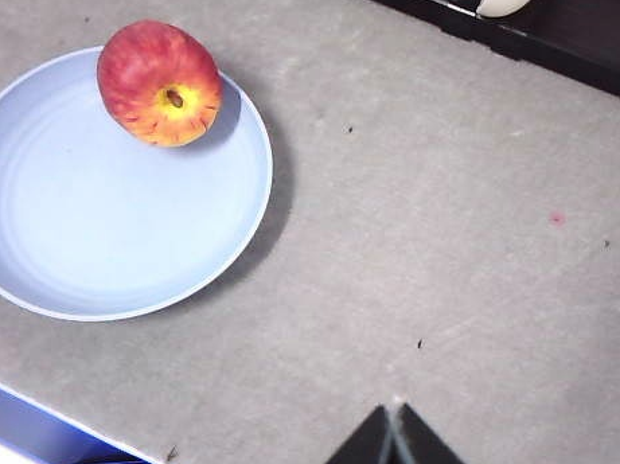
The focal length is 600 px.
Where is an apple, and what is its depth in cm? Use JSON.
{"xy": [159, 80], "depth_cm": 35.1}
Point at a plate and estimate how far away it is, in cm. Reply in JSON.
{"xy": [86, 223], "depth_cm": 39.9}
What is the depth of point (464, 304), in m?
0.401
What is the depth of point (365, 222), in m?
0.416
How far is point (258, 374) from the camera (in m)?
0.379
